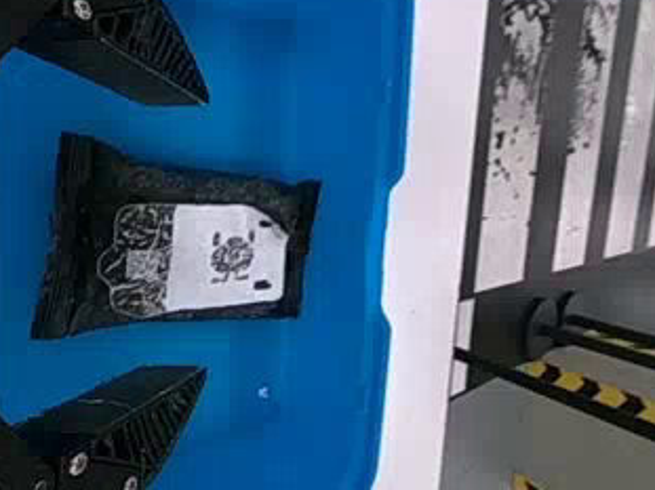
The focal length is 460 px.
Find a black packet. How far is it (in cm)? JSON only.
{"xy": [182, 242], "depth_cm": 21.9}
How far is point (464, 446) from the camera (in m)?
2.04
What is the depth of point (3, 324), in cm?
20.1
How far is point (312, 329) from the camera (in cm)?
28.9
